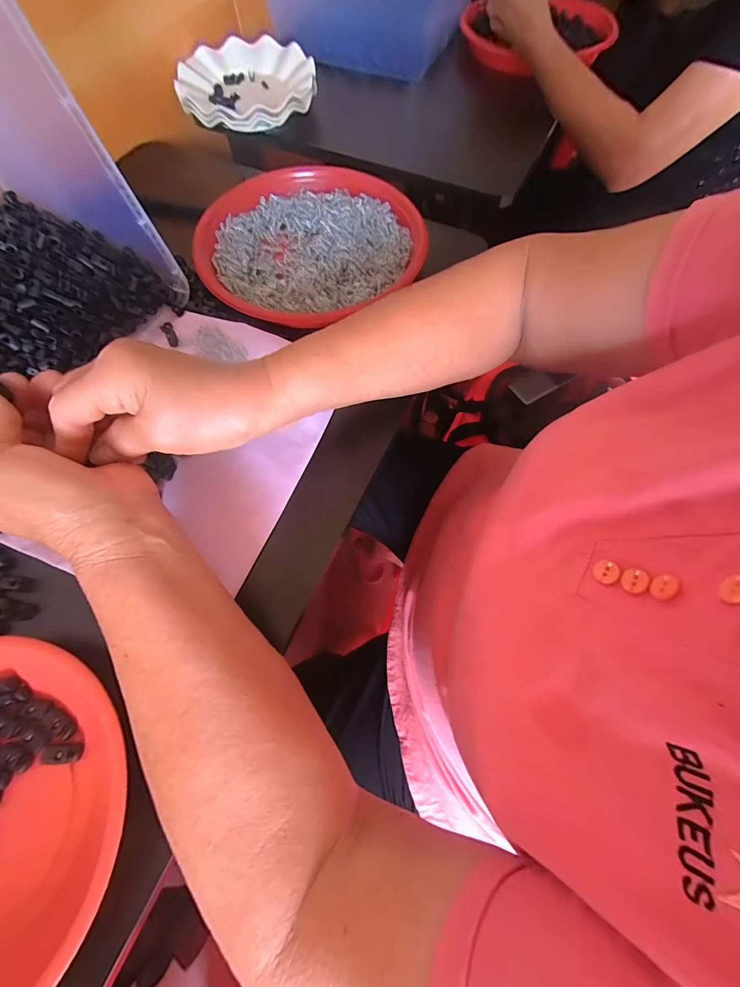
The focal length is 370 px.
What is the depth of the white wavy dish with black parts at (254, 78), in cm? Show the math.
Edges: (174, 84), (316, 84)
Real size ≈ 19.4 cm
Apparent size = 316 - 174 = 142 px
Depth = focal length * real size / apparent size = 370 * 19.4 / 142 = 50.5 cm
